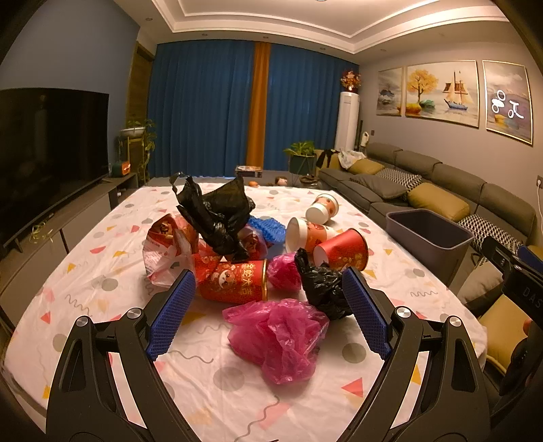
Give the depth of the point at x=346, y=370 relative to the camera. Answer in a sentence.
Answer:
In this image, the depth of the point at x=346, y=370 is roughly 17 cm.
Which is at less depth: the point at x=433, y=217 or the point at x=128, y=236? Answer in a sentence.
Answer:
Of the point at x=128, y=236 and the point at x=433, y=217, the one nearer the lens is the point at x=128, y=236.
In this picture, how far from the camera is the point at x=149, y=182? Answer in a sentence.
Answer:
Measured from the camera, the point at x=149, y=182 is 281 cm away.
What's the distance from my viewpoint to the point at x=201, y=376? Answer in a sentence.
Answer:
The point at x=201, y=376 appears at a camera distance of 16 cm.
